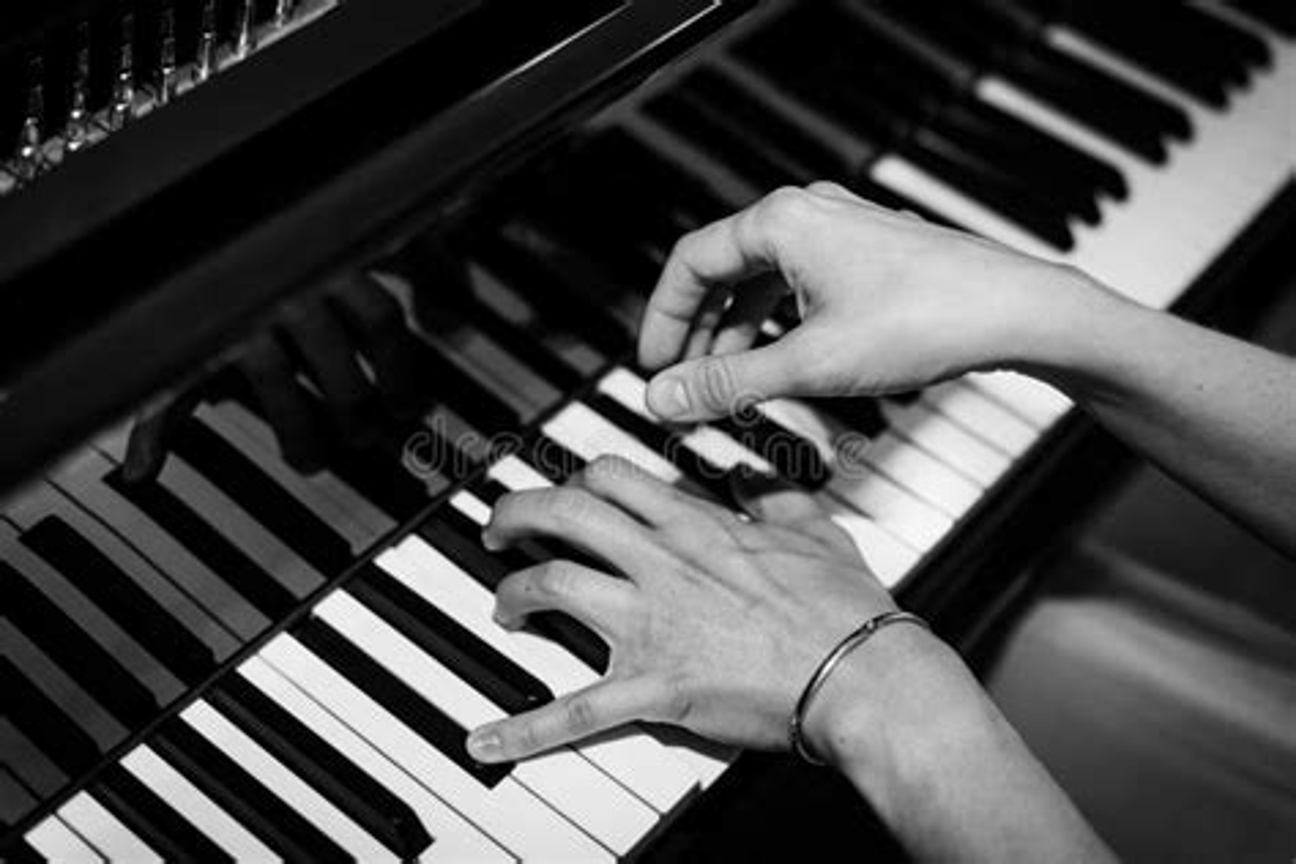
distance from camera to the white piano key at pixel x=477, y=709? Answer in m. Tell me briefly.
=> I'd estimate 0.752m.
